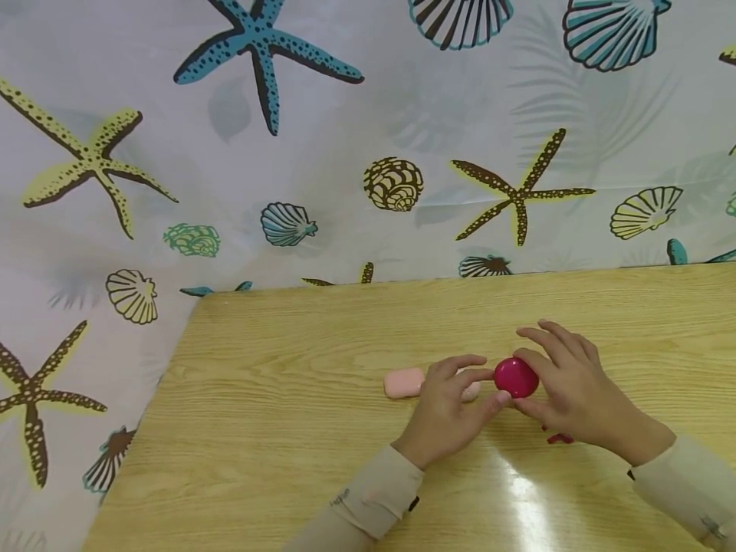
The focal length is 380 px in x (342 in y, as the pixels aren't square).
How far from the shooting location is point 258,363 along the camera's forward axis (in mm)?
636

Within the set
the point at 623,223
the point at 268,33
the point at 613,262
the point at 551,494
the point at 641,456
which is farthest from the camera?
the point at 613,262

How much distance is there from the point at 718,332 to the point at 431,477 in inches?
18.38

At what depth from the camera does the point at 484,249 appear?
0.616 metres

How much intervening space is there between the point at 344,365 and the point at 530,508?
0.318 meters

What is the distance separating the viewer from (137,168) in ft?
1.758

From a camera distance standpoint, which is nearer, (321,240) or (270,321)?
(321,240)

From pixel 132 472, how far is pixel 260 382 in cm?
20.2

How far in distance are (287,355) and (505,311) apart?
36.2cm

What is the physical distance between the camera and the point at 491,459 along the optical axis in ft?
1.540

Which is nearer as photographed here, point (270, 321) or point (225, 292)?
point (270, 321)

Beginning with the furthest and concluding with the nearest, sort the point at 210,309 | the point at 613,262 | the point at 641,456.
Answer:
the point at 210,309 → the point at 613,262 → the point at 641,456

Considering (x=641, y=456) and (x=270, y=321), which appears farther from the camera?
(x=270, y=321)

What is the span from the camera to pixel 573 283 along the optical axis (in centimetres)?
62.5

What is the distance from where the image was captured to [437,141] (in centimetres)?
47.0

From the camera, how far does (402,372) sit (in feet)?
1.814

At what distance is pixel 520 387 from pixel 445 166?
0.314 m

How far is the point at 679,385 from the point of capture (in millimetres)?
481

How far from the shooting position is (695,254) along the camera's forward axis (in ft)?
1.941

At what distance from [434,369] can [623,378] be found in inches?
11.10

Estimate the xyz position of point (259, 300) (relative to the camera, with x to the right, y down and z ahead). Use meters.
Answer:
(-0.201, 0.051, 0.739)

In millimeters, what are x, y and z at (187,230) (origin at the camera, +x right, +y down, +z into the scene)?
(-279, -78, 624)

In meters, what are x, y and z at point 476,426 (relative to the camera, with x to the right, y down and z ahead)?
(0.108, 0.167, 0.377)
